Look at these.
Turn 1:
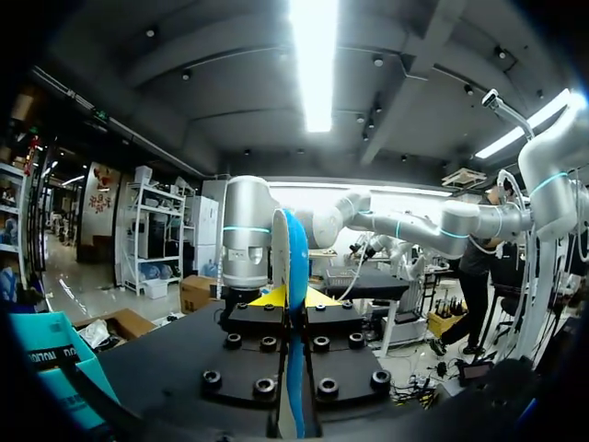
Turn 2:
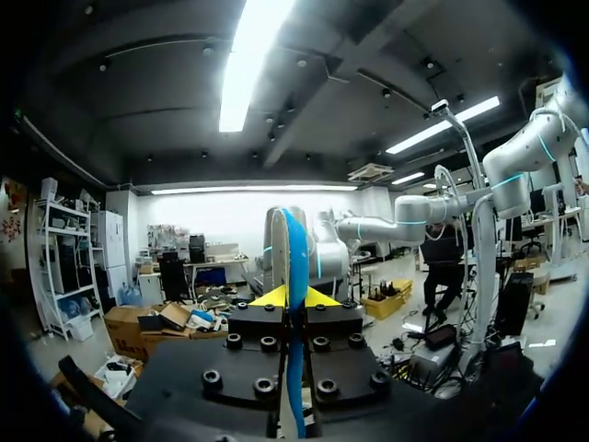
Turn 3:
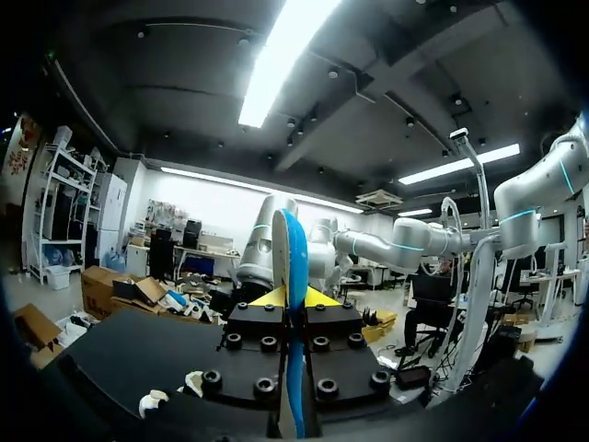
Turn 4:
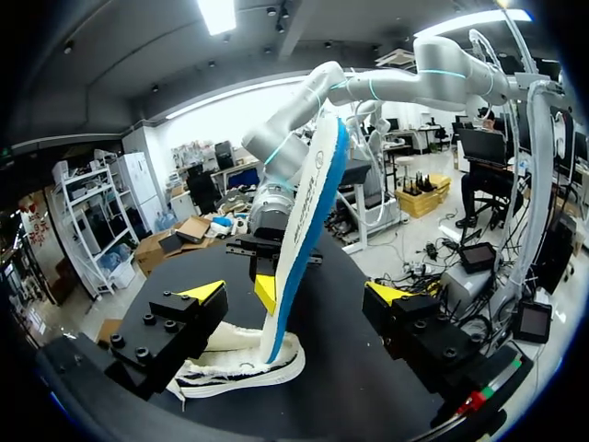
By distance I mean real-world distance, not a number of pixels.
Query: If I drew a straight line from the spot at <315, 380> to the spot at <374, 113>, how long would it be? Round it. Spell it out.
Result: One hundred fifty-seven centimetres.
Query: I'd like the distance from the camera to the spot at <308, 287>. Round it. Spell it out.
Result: Thirty-nine centimetres.
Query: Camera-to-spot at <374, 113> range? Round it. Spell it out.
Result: One hundred twenty-five centimetres.
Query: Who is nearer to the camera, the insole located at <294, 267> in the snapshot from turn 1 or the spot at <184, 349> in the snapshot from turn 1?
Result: The insole located at <294, 267> in the snapshot from turn 1.
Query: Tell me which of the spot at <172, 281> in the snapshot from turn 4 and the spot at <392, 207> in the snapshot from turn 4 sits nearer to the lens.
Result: The spot at <172, 281> in the snapshot from turn 4.
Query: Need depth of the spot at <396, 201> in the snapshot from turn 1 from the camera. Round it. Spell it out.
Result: Four hundred ninety-two centimetres.
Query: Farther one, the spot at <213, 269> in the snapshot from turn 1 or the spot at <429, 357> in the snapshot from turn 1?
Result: The spot at <213, 269> in the snapshot from turn 1.
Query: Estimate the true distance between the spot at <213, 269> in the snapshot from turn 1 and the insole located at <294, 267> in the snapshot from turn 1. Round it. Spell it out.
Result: Four hundred sixteen centimetres.
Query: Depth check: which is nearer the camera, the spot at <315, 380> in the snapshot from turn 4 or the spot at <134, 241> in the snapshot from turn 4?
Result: The spot at <315, 380> in the snapshot from turn 4.
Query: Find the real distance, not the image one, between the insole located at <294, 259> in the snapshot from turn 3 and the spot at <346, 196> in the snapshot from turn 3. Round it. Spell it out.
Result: Five hundred seventy-four centimetres.
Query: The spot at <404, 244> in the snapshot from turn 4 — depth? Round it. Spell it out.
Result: One hundred fifty-six centimetres.
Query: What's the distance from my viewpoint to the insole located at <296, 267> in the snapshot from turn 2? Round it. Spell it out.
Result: Ten centimetres.
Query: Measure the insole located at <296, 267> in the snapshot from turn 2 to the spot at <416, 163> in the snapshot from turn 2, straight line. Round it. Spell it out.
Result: Five hundred eighty-nine centimetres.
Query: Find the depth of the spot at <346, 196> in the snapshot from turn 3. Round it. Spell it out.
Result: Five hundred sixty-one centimetres.
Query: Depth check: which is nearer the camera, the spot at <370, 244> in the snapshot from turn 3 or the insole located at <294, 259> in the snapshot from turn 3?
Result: The insole located at <294, 259> in the snapshot from turn 3.
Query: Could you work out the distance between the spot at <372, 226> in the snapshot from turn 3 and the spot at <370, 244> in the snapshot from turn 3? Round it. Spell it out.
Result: Six hundred nine centimetres.
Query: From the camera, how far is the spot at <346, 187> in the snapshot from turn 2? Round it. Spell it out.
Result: Six hundred nine centimetres.
